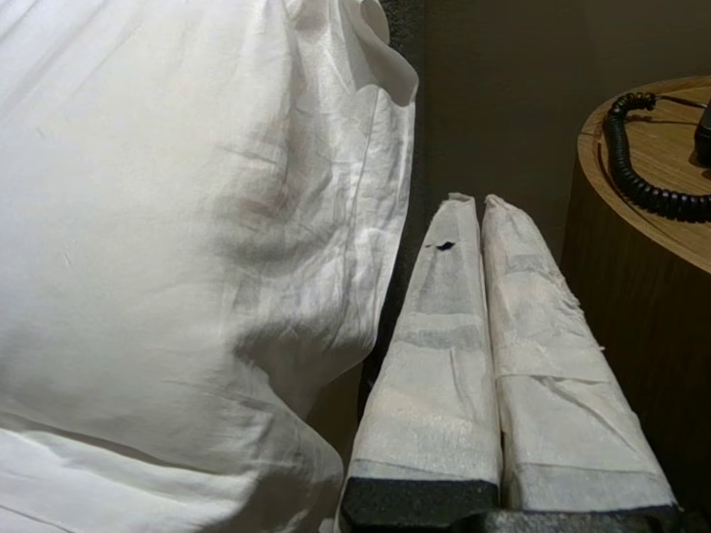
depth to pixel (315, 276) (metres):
0.384
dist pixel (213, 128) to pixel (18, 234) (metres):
0.114
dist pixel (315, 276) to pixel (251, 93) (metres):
0.118
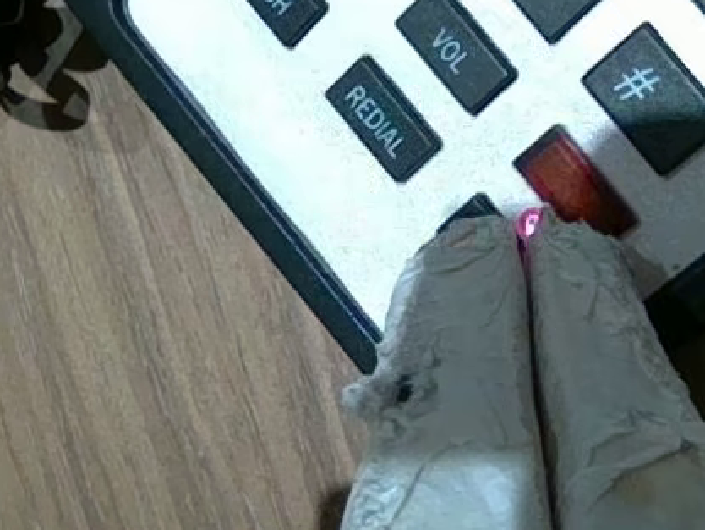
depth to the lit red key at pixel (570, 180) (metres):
0.128
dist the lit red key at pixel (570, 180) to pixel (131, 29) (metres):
0.062
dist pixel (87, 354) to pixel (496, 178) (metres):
0.088
